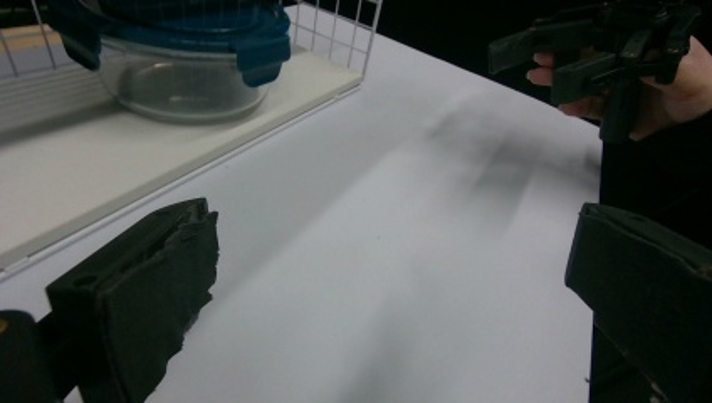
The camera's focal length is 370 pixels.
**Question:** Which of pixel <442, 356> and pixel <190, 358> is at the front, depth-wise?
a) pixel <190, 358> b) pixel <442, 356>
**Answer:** a

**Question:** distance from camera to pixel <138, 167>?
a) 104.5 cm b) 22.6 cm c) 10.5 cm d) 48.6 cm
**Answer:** b

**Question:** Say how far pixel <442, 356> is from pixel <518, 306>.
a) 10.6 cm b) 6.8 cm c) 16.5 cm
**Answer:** b

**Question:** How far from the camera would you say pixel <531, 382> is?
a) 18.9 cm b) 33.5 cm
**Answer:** a

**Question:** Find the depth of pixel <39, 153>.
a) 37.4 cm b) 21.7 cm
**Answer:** b

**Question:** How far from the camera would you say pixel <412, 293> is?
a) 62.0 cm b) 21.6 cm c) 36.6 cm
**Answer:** b

